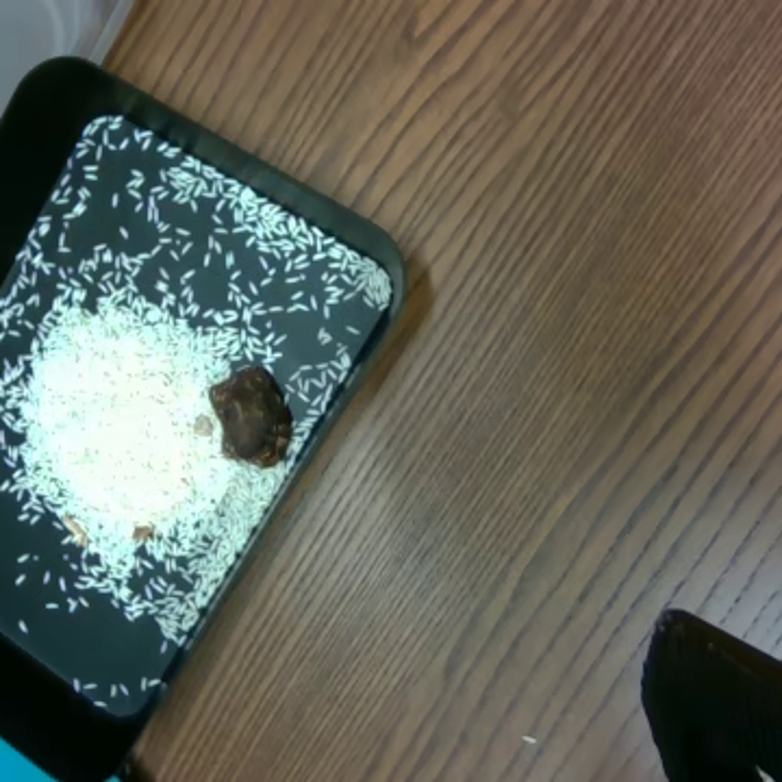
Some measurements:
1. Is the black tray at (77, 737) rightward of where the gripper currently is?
No
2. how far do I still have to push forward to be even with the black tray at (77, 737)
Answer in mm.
157
